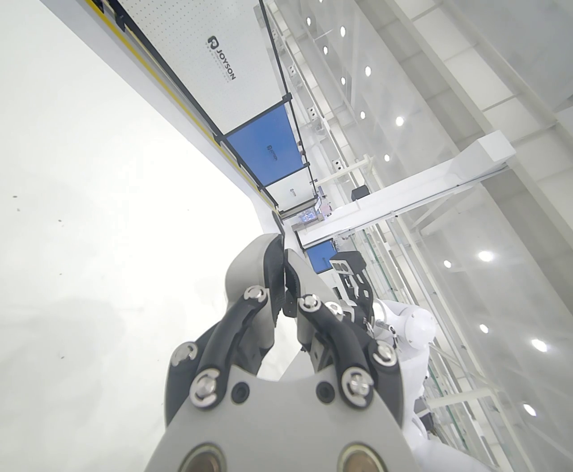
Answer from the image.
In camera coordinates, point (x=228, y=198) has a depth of 567 mm.
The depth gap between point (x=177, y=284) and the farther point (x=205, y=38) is 1119 mm.
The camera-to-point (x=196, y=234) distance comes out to 363 mm.
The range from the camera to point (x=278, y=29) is 5033 mm.
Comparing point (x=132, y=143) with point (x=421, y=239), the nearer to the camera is point (x=132, y=143).
